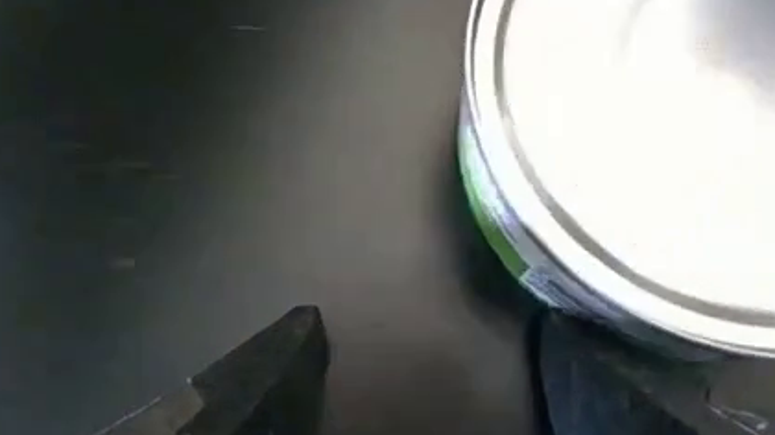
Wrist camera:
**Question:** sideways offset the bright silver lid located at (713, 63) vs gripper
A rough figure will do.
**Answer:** Right 42 mm

